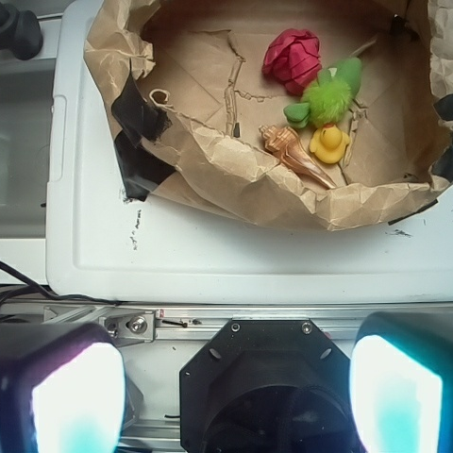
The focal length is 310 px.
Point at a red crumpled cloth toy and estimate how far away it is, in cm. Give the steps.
Position in the image: (292, 53)
Opposite edges: (278, 82), (311, 32)
Apparent size = sqrt((311 - 278)^2 + (82 - 32)^2) = 60 px
True size: about 4.9 cm
Depth = focal length * true size / apparent size = 310 * 4.9 / 60 = 25.3 cm
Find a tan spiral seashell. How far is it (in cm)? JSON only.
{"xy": [293, 152], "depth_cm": 27.0}
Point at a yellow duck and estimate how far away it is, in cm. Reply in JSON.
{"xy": [327, 144], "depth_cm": 26.8}
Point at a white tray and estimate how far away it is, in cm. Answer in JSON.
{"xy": [270, 254], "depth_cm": 28.2}
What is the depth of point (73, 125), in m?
0.292
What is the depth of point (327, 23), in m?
0.288
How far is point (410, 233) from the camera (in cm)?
28.0
